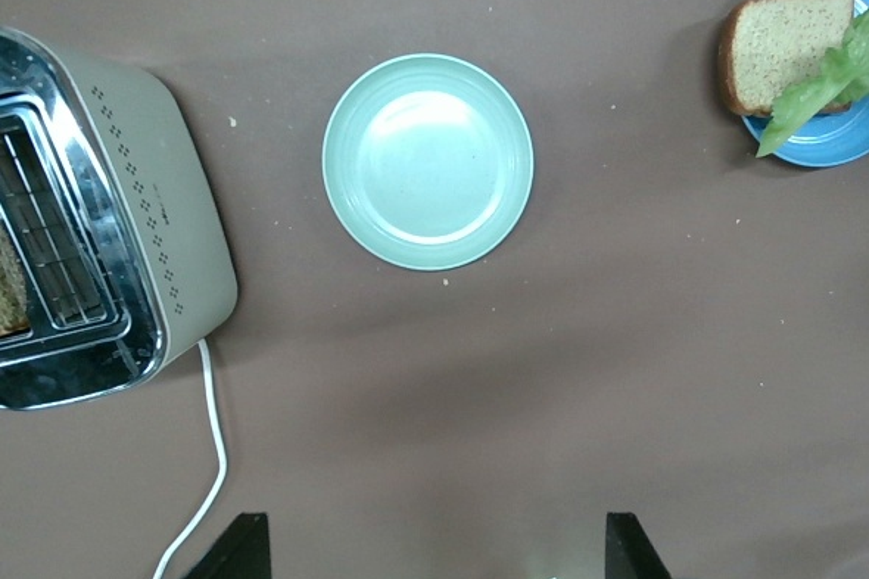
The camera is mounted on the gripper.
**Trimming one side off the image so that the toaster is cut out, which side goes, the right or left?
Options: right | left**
left

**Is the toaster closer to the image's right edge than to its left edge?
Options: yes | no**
no

